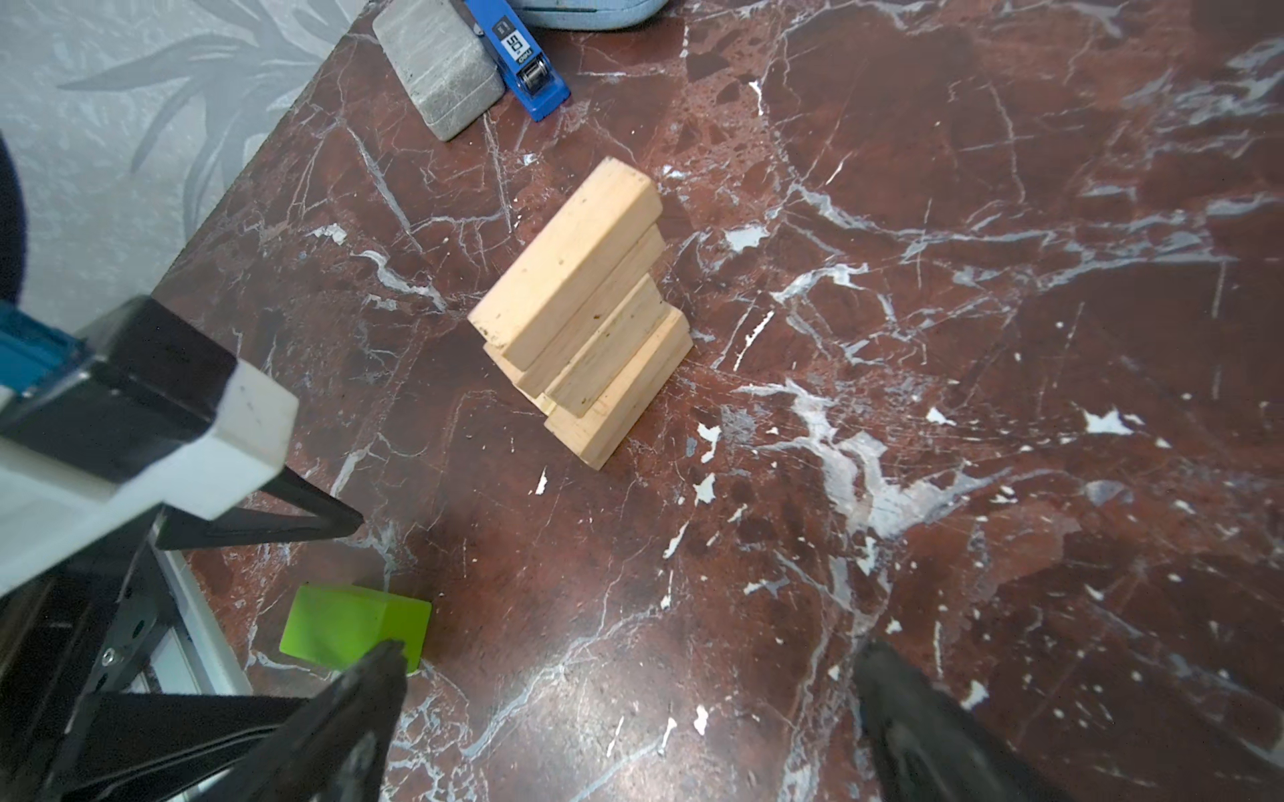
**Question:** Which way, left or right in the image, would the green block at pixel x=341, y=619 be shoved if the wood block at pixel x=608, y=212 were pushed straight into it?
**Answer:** Left

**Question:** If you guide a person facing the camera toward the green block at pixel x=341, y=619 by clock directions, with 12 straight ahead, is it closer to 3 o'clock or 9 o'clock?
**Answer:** 3 o'clock

